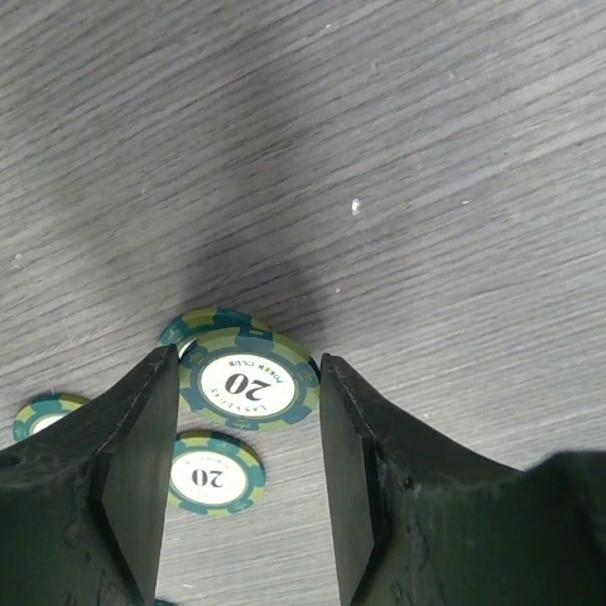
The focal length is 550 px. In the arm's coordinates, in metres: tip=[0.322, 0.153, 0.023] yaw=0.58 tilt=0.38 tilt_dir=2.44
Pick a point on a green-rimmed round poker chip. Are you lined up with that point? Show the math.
Green-rimmed round poker chip: pixel (246, 371)
Spot straight below the gripper: (249, 361)
Error right in the image ~ -0.001 m
Error up in the image ~ -0.003 m
Image right, in the arm's axes = (cos(yaw), sin(yaw)) = (cos(0.58), sin(0.58)) = (0.836, 0.548)
Image up, in the arm's axes = (-sin(yaw), cos(yaw)) = (-0.548, 0.836)
Move = error right * image right + error up * image up = -0.001 * (0.836, 0.548) + (-0.003) * (-0.548, 0.836) = (0.001, -0.003) m
New position = tip + move = (0.322, 0.153) + (0.001, -0.003) = (0.323, 0.150) m
Length of the move = sqrt(0.001**2 + (-0.003)**2) = 0.003 m
Lined up (within 0.02 m)? 0.003 < 0.02, so yes
